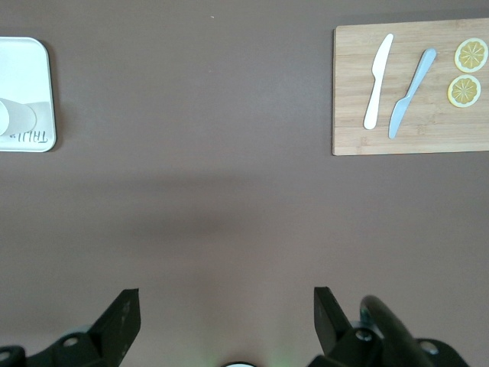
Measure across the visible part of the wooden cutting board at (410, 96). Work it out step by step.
Real size ≈ 24.0 cm
Edges: (409, 23), (412, 152)
Size in the image = √((412 − 409)² + (152 − 23)²) = 129 px
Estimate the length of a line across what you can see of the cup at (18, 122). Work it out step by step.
Real size ≈ 6.0 cm
Edges: (18, 103), (18, 133)
Size in the image = 133 − 103 = 30 px
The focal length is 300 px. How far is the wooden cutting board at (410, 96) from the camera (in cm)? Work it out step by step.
Distance = focal length × real size / size in the image = 300 × 24.0 / 129 = 55.8 cm
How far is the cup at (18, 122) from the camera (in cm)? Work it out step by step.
Distance = focal length × real size / size in the image = 300 × 6.0 / 30 = 60.0 cm
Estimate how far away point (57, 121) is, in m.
0.601
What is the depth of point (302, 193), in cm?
61.1
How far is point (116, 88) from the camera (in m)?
0.586
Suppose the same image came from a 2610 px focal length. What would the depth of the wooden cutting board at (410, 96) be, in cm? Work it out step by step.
Distance = focal length × real size / size in the image = 2610 × 24.0 / 129 = 485.6 cm
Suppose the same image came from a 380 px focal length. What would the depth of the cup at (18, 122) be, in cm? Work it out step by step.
Distance = focal length × real size / size in the image = 380 × 6.0 / 30 = 76.0 cm
